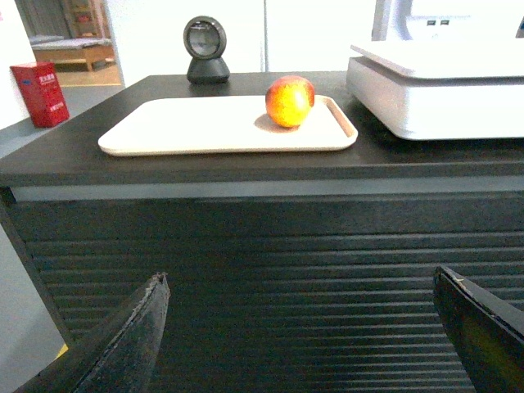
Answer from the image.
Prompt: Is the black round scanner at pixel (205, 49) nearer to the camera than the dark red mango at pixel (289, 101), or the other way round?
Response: Comparing how far the dark red mango at pixel (289, 101) and the black round scanner at pixel (205, 49) are from the camera, the nearer is the dark red mango.

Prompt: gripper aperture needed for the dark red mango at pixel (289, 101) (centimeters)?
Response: The breadth of the dark red mango at pixel (289, 101) is about 6.0 centimeters.

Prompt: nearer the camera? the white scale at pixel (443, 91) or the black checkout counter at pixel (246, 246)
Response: Between the black checkout counter at pixel (246, 246) and the white scale at pixel (443, 91), the nearer to the camera turns out to be the white scale.

